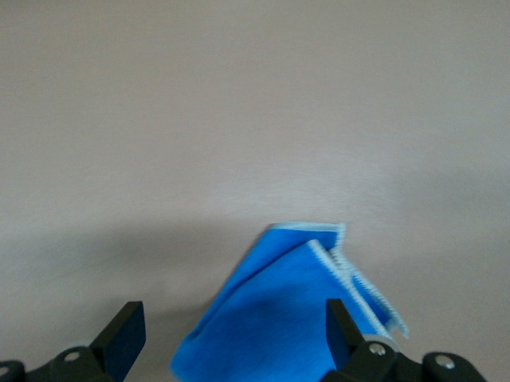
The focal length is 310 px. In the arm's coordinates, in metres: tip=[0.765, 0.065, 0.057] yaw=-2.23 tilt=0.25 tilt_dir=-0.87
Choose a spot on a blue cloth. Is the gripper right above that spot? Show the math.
Blue cloth: pixel (260, 332)
Where the gripper would land: (237, 289)
Offset right in the image ≈ 0.015 m
Offset up in the image ≈ -0.026 m
Image right, in the arm's axes = (cos(yaw), sin(yaw)) = (cos(-2.23), sin(-2.23)) = (-0.612, -0.790)
Image up, in the arm's axes = (-sin(yaw), cos(yaw)) = (0.790, -0.612)
Move = offset right · image right + offset up · image up = 0.015 · (-0.612, -0.790) + (-0.026) · (0.790, -0.612) = (-0.030, 0.004) m
New position = tip + move = (0.765, 0.065) + (-0.030, 0.004) = (0.735, 0.069) m
Length of the move = √((-0.030)² + 0.004²) = 0.030 m
Lined up (within 0.02 m)? 0.030 ≥ 0.02, so no
